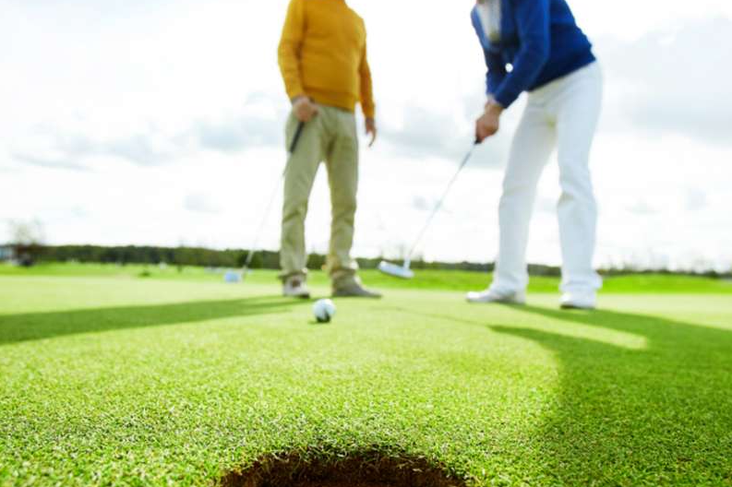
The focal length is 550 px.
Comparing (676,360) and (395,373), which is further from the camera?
(676,360)

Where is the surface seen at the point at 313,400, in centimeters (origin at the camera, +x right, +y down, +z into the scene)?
(-14, 41, 142)

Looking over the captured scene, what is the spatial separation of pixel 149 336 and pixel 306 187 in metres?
2.93

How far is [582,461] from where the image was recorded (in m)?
1.01

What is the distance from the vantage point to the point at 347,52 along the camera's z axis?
5.44m

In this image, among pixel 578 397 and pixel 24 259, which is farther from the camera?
pixel 24 259

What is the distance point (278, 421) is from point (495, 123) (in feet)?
12.2

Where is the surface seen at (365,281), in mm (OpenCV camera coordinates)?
(-6, 1201, 17026)

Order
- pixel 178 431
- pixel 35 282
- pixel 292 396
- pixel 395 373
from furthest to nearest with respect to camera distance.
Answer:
pixel 35 282 > pixel 395 373 > pixel 292 396 > pixel 178 431

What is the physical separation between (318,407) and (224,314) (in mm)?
2474

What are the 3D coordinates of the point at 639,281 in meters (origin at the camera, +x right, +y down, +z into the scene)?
(8.62, 1.21, 16.83)

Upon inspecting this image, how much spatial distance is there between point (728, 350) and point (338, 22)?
442 cm

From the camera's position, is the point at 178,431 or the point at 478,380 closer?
the point at 178,431

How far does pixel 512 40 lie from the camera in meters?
4.39

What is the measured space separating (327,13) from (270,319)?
11.1 ft

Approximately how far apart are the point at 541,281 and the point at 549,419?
54.8ft

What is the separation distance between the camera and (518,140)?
4659mm

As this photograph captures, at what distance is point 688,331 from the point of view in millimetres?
3119

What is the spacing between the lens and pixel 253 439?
1.14m

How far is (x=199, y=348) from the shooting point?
2223 mm

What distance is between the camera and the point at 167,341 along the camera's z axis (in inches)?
93.8

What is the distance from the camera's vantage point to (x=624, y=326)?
321cm

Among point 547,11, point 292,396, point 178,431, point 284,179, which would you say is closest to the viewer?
point 178,431
